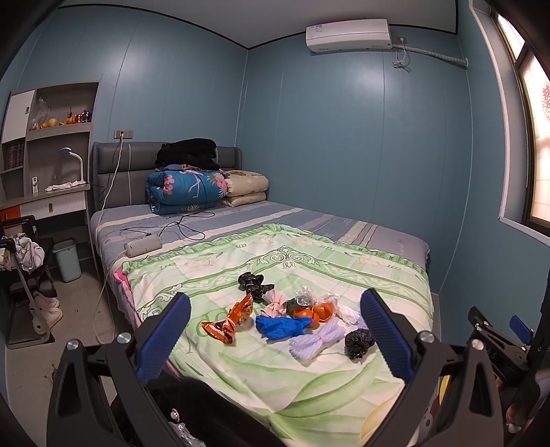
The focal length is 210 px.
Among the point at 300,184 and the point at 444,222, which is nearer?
the point at 444,222

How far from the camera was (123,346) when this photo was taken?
62mm

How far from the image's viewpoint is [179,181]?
4.765ft

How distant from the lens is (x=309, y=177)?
6.987 feet

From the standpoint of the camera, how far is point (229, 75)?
2.18 m

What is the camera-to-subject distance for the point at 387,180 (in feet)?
5.42

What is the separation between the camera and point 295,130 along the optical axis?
2.10 m

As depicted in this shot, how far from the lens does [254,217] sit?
1.67 meters

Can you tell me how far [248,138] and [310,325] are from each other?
2.53 m

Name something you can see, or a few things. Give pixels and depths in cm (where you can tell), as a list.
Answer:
- green floral blanket (309,371): 35.3 cm
- orange snack wrapper (229,318): 45.6 cm
- white mesh sleeve (316,342)
- crumpled black bag (253,283): 65.4 cm
- blue plastic bag (282,327): 45.5 cm

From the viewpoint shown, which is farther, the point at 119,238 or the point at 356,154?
the point at 356,154

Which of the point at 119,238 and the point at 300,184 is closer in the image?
the point at 119,238

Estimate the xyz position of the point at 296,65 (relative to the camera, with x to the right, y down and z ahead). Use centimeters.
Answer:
(24.0, -195.4, 188.7)

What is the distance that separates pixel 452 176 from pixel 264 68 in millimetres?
2491

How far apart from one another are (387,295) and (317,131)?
183.8 centimetres

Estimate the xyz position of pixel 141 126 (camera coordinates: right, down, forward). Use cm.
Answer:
(-133.2, -106.4, 159.7)

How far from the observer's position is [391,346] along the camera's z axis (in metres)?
0.08

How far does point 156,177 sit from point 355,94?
1.97 metres
